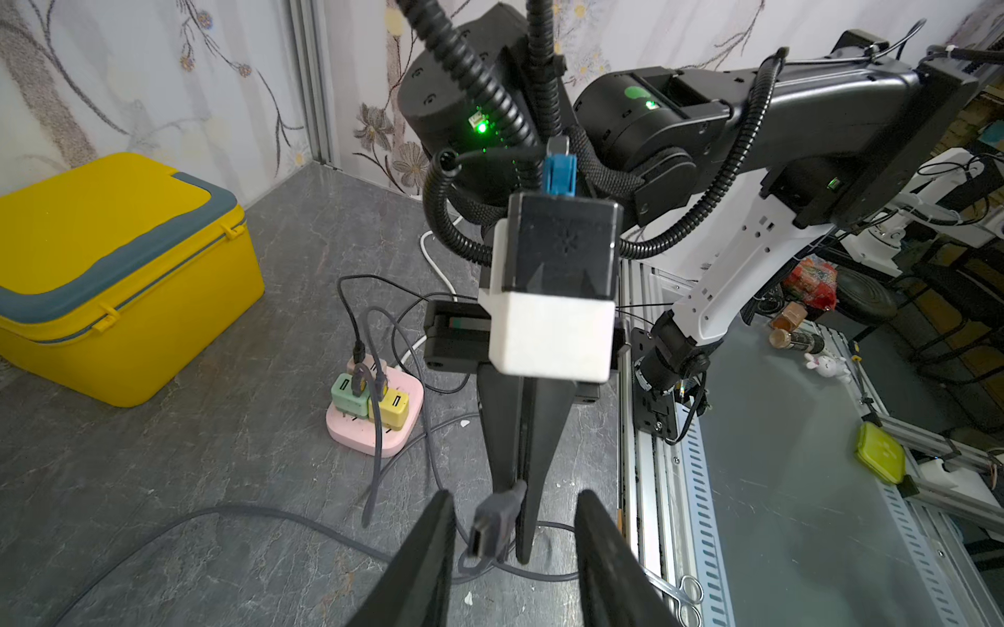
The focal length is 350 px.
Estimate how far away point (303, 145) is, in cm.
77.3
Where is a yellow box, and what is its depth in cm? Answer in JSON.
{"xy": [130, 273], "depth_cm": 33.3}
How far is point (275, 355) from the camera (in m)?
0.47
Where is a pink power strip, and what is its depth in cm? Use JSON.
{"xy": [350, 429], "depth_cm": 41.3}
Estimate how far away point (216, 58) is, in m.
0.54
